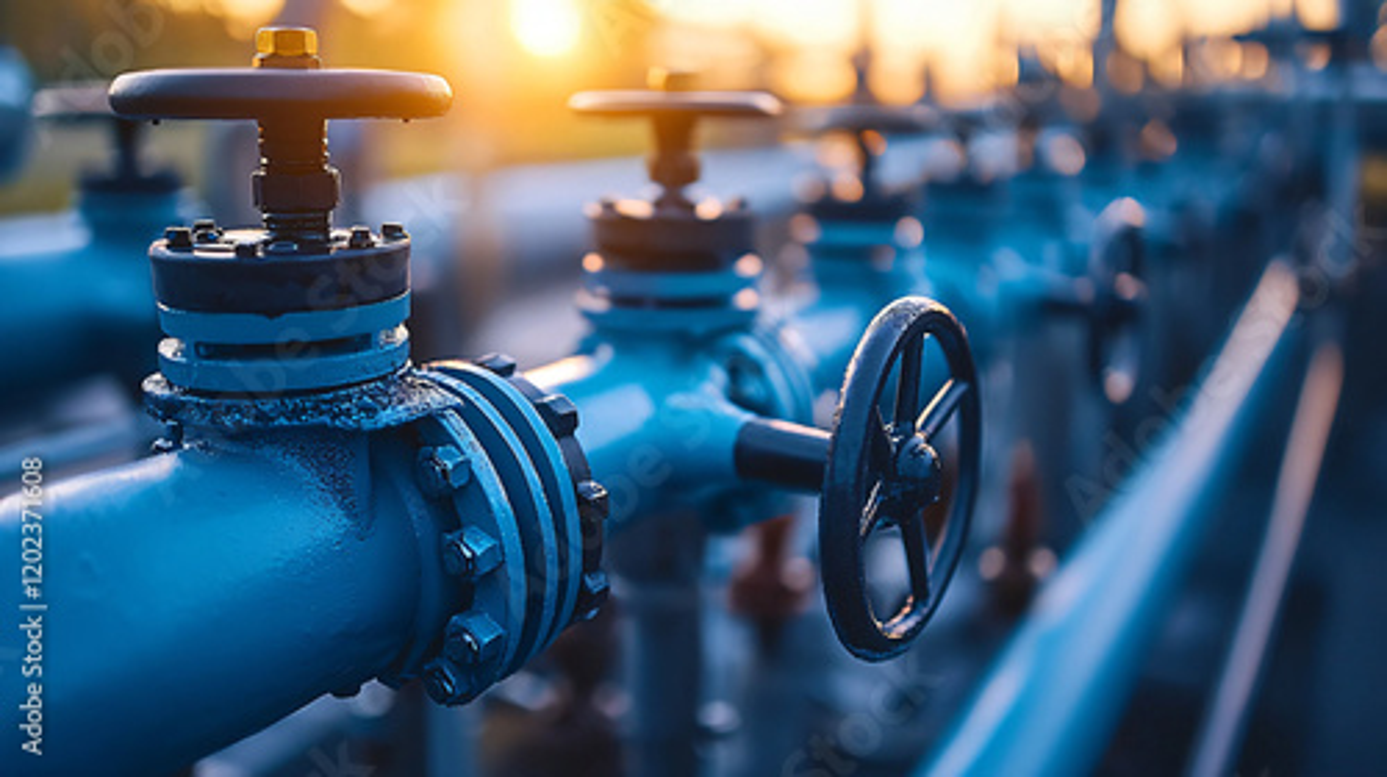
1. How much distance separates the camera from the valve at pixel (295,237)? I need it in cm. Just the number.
123.7
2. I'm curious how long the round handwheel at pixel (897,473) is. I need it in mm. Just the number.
261
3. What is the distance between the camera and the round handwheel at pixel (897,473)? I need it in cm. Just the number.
133.9
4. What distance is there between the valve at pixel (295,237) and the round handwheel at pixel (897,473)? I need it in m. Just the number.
0.459
